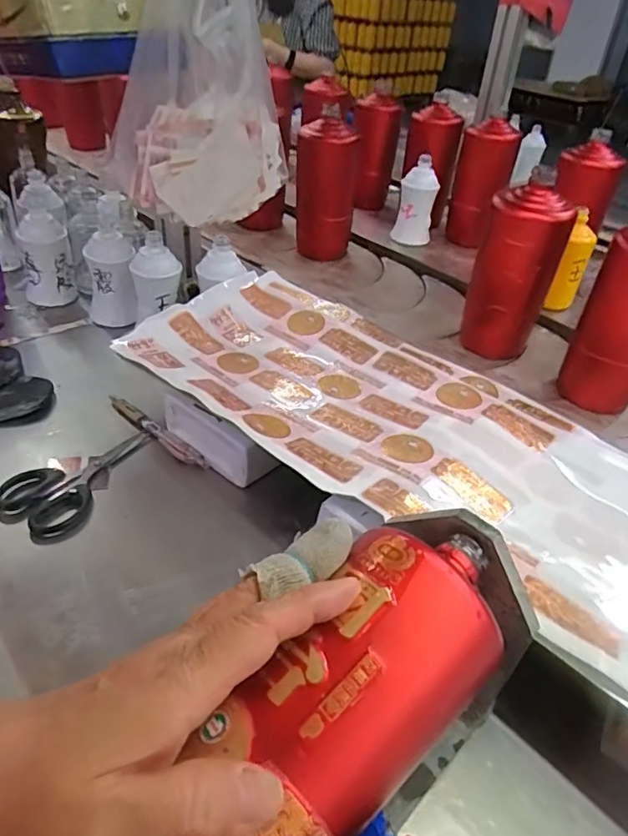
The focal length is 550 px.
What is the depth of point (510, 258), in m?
0.563
